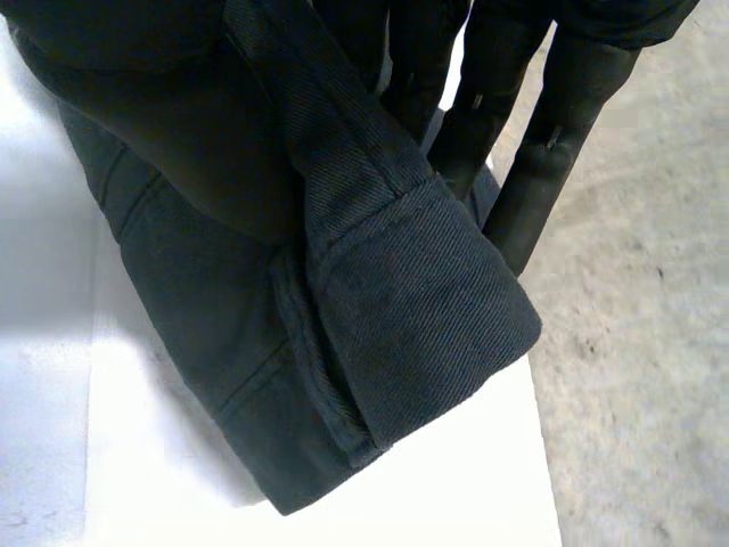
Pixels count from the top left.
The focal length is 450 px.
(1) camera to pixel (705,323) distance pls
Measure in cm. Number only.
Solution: 48.7
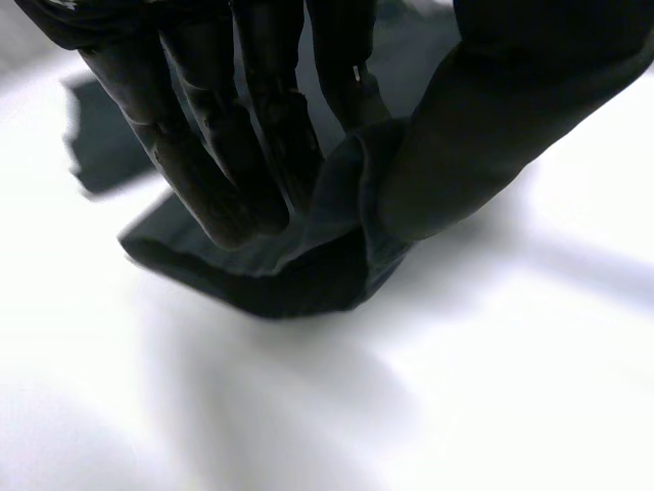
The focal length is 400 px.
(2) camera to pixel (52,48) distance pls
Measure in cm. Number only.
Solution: 62.8
